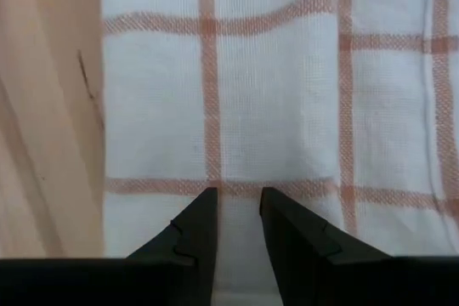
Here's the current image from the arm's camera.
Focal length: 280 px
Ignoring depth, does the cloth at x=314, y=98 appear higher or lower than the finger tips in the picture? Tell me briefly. In the picture, the cloth at x=314, y=98 appears higher than the finger tips.
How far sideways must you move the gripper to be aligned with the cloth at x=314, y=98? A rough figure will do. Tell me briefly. The TCP must translate sideways to align with the cloth at x=314, y=98, by 0.03 metres right.
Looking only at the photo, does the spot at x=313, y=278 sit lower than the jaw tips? Yep.
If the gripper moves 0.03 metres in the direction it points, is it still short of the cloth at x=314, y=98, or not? nope
